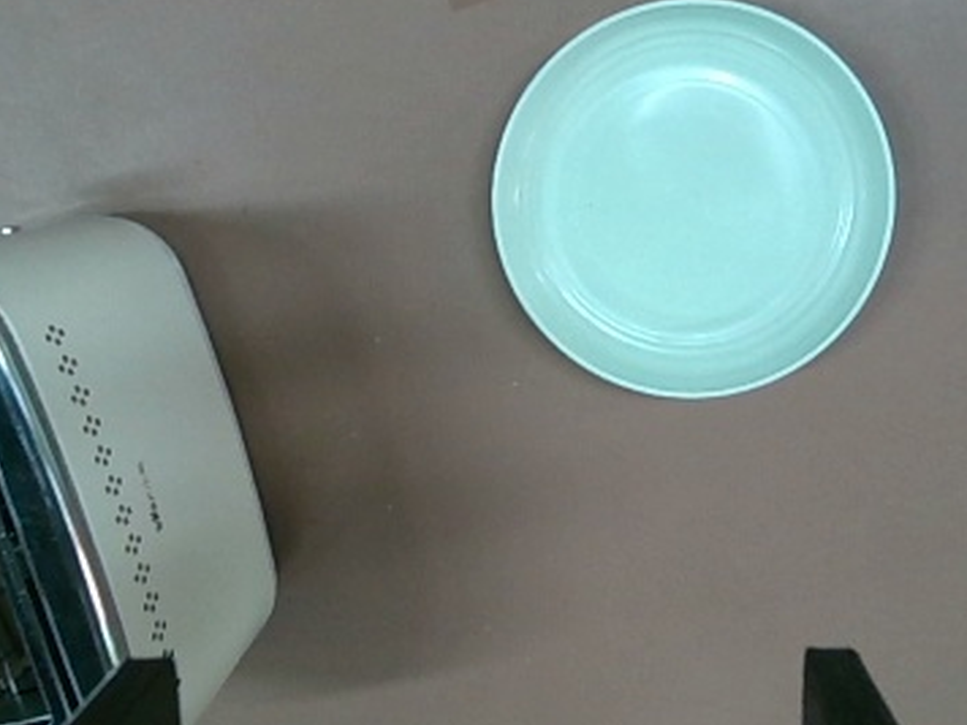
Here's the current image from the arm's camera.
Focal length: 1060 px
Prompt: Which half, top or bottom, does the toaster occupy after the frame is given a three-quarter turn clockwise?
[A] top [B] bottom
Response: [B] bottom

Prompt: Swinging the camera left or right would put the toaster closer to the centre of view. Which is it?
[A] left [B] right
Response: [A] left

